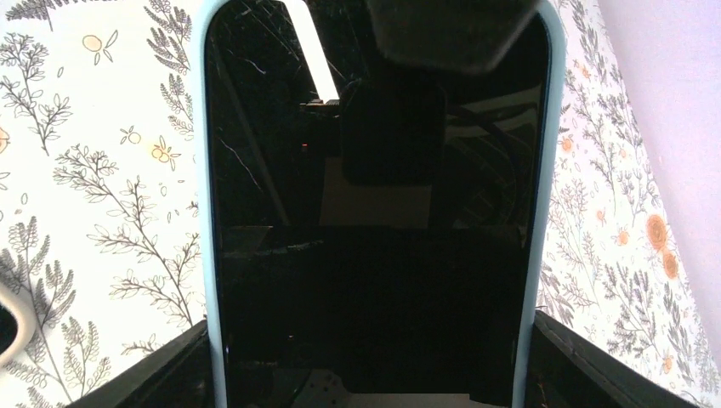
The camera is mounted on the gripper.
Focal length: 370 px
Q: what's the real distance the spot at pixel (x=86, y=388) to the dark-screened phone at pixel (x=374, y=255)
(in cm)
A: 16.6 centimetres
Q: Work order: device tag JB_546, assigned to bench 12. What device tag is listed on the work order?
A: JB_546
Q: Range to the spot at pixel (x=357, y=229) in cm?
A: 8.4 centimetres
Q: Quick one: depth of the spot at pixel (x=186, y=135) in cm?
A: 19.8 centimetres
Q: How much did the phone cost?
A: Can't tell from the photo.
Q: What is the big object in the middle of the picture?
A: A phone, held upright
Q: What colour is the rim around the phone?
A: The rim is light blue.
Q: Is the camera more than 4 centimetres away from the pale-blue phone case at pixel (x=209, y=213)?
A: yes
